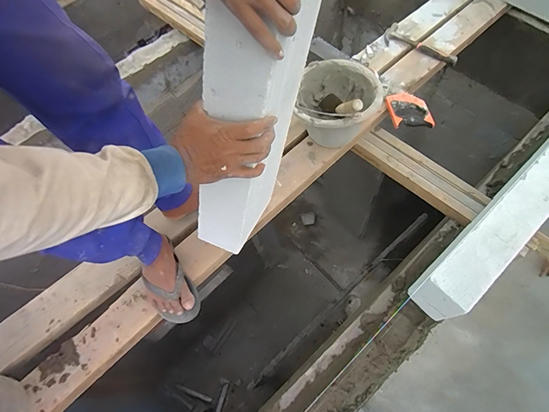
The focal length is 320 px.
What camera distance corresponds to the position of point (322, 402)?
2.476 feet

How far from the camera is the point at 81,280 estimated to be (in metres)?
0.896

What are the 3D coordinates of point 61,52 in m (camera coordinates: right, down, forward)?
(-0.325, -0.236, 0.524)

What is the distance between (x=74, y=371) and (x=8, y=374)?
0.149m

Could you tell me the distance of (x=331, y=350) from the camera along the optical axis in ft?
2.770

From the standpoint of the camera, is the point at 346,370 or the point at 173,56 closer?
the point at 346,370

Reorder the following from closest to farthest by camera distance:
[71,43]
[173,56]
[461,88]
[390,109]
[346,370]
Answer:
1. [71,43]
2. [346,370]
3. [390,109]
4. [173,56]
5. [461,88]

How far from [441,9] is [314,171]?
873mm

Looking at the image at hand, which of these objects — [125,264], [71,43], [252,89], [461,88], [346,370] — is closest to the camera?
[252,89]

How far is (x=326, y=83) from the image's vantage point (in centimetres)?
96.0

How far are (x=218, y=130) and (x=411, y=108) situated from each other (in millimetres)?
750

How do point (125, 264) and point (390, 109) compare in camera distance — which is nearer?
point (125, 264)

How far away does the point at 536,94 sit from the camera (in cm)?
137.8

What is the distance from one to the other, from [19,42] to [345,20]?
1925 mm

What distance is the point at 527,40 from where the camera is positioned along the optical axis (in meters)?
1.281

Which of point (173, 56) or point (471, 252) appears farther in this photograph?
point (173, 56)

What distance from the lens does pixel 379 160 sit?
1.017 m

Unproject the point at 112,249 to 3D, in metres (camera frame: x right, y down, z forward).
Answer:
(-0.339, 0.092, 0.709)

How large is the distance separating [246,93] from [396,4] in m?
1.595

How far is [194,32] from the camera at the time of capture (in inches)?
53.46

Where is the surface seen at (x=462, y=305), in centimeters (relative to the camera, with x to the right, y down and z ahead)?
(38.7, 20.4, 63.2)

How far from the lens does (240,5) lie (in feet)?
1.165

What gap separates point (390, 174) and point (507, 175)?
363 mm
